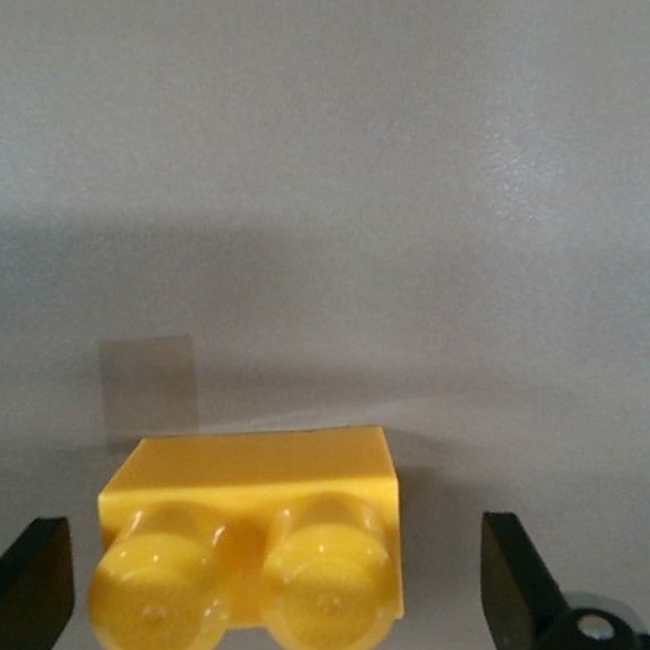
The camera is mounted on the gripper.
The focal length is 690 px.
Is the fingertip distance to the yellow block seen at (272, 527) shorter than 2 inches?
Yes

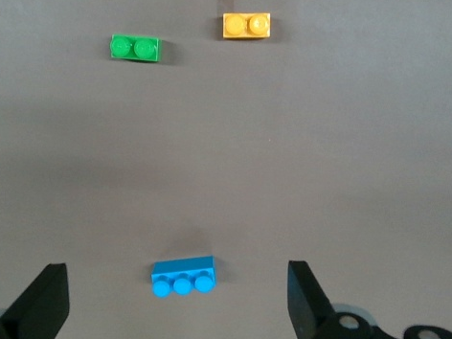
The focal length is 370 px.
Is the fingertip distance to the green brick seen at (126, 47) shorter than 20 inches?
Yes

